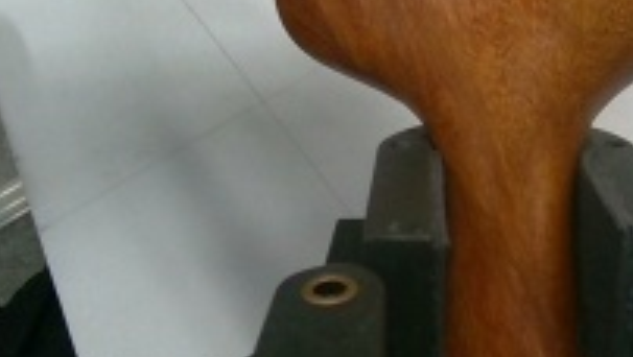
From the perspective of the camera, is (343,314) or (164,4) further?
(164,4)

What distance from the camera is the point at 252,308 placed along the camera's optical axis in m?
0.253

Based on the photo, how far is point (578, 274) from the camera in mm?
84

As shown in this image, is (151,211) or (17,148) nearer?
(151,211)

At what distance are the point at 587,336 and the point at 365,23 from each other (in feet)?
0.163

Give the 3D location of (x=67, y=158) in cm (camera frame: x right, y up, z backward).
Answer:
(-11.1, 1.0, -33.4)

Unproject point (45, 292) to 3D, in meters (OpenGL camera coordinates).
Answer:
(-0.141, -0.060, -0.396)

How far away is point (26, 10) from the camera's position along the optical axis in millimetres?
425

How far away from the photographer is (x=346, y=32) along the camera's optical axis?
0.305 feet

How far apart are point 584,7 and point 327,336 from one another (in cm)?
5.4

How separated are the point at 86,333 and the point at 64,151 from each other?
0.101 metres

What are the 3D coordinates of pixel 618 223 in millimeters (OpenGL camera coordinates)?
(33, -5, -70)

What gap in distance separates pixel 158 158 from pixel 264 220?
6.8cm

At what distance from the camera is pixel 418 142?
95 mm

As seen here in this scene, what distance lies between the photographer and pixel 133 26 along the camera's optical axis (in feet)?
1.270

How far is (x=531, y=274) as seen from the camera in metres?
0.082

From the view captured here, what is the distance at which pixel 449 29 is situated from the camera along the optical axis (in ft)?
0.289

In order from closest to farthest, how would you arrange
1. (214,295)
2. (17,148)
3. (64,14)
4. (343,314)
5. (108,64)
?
(343,314)
(214,295)
(17,148)
(108,64)
(64,14)

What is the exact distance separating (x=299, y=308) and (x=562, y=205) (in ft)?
0.126

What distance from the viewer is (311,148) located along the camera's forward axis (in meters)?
0.293

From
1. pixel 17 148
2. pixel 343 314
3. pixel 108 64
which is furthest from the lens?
pixel 108 64

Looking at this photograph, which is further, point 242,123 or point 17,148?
point 17,148
